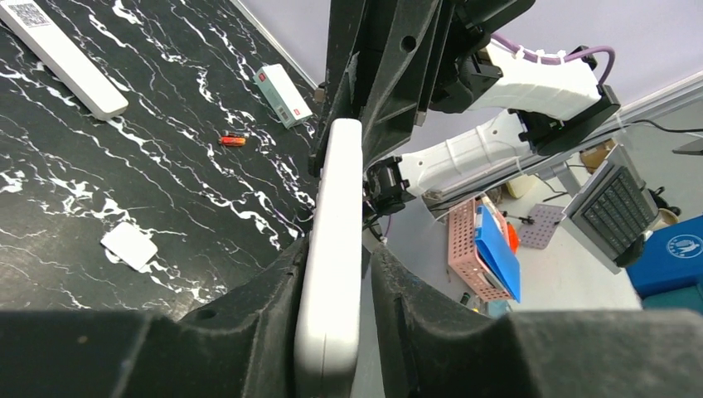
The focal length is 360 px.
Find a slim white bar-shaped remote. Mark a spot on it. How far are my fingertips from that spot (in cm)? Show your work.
Where the fingertips would meet: at (339, 245), depth: about 14.9 cm
Slim white bar-shaped remote: at (81, 70), depth: about 41.0 cm
Forward = object depth - fingertip depth = 41.0 - 14.9 = 26.1 cm
Right of the fingertips: about -30.2 cm
Down from the fingertips: about -17.1 cm
Total distance = sqrt(forward^2 + right^2 + down^2) = sqrt(26.1^2 + (-30.2)^2 + (-17.1)^2) = 43.4 cm
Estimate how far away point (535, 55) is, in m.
0.396
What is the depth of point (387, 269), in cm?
11.3
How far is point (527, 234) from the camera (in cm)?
282.6
